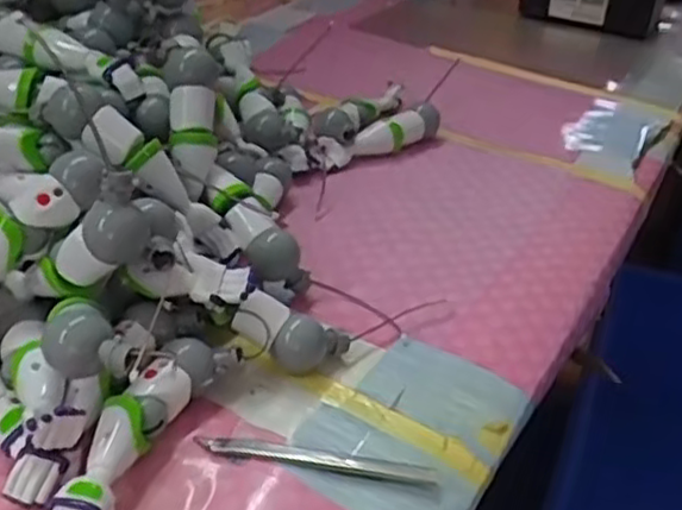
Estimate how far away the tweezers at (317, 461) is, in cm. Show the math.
Edge pixels: (195, 439), (438, 478)
True size parallel to the image plane ≈ 13.7 cm
Size in the image = √((438 − 195)² + (478 − 439)²) = 246 px
Focal length ≈ 810 px
Distance = focal length × true size / size in the image = 810 × 13.7 / 246 = 45.1 cm
